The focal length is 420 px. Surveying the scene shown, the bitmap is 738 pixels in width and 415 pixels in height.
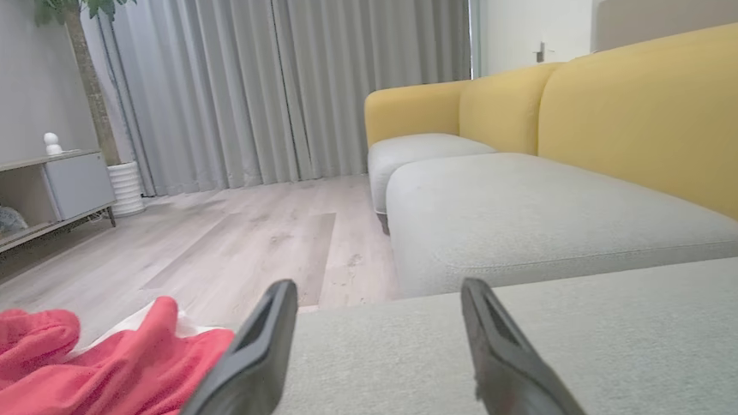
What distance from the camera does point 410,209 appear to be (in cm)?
103.8

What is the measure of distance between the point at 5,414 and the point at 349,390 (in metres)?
0.202

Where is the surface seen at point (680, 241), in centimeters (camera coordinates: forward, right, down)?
(64.2, 49.2, 5.2)

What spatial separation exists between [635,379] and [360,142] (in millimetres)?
3525

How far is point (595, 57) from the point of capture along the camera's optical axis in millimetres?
1332

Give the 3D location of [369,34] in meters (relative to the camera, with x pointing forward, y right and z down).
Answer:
(3.567, 0.003, -1.386)

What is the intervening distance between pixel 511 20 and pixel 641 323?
105.77 inches

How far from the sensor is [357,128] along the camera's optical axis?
3.700 meters

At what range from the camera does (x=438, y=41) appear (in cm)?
359.4

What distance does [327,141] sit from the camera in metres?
3.716

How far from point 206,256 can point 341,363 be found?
1737mm

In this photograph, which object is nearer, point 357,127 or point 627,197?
point 627,197

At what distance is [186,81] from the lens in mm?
3587

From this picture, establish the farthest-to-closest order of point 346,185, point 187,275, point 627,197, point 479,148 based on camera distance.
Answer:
point 346,185 → point 479,148 → point 187,275 → point 627,197

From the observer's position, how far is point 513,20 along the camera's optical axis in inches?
103.06

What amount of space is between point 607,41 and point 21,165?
2.683 metres

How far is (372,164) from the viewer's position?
2.257 m

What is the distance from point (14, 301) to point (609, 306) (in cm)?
207.0

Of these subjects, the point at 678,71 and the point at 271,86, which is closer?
the point at 678,71

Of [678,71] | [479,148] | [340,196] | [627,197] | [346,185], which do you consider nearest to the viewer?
[627,197]

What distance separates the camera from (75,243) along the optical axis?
2.438 metres

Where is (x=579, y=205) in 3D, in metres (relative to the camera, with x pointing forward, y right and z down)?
(0.776, 0.391, -0.004)

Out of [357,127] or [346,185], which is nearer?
[346,185]
